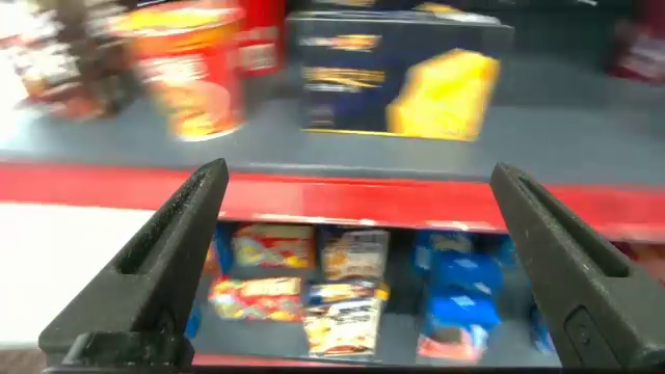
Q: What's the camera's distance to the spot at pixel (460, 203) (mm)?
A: I'd estimate 290 mm.
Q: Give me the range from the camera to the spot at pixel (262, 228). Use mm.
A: The depth is 631 mm.
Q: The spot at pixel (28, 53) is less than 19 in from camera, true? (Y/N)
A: Y
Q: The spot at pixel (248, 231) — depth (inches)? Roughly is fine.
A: Estimated at 25 in.
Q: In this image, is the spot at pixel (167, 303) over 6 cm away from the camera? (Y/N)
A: Y
